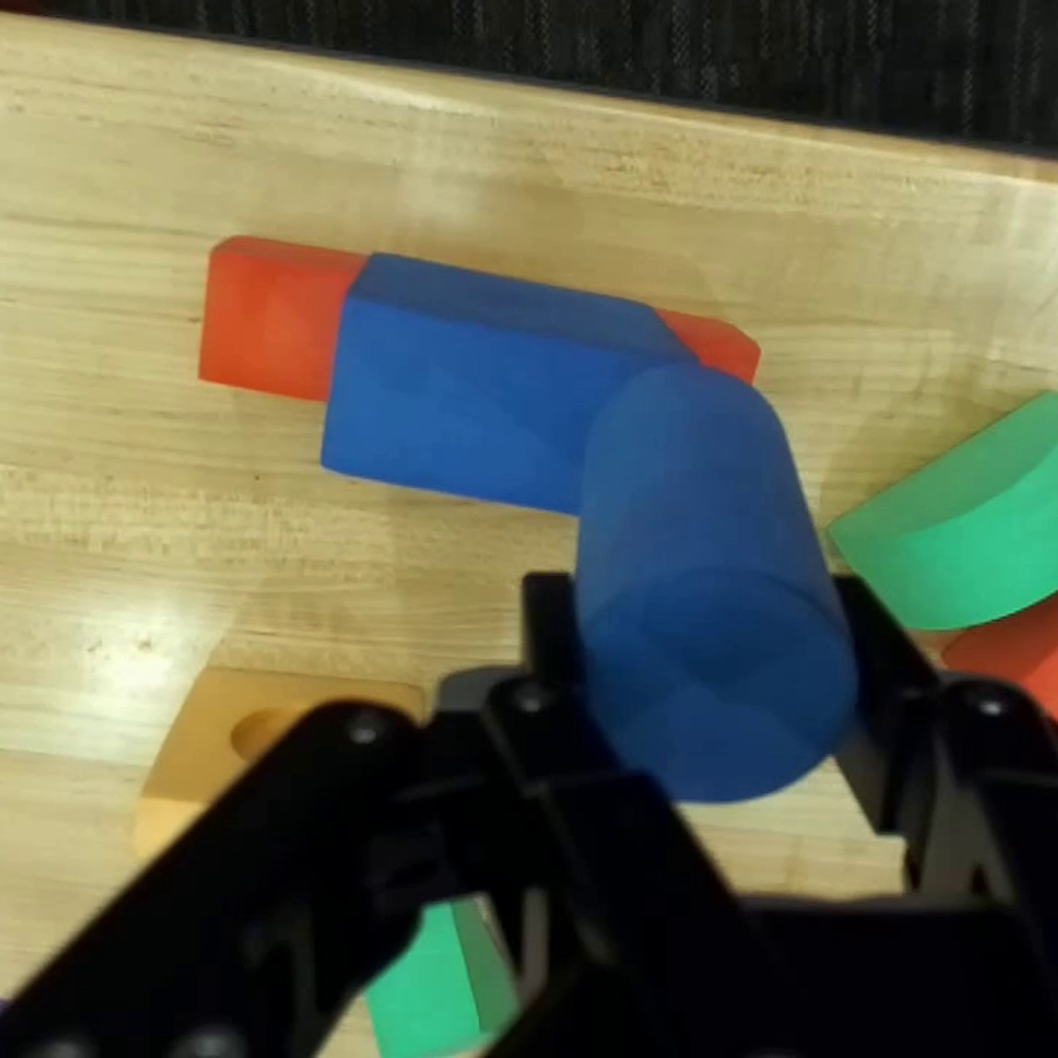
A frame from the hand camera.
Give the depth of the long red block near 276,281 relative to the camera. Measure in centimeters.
27.7 cm from the camera.
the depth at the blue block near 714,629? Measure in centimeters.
14.1 cm from the camera.
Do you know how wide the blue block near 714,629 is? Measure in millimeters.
Something like 35 mm.
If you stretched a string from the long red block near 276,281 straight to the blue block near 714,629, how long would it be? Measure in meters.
Around 0.178 m.
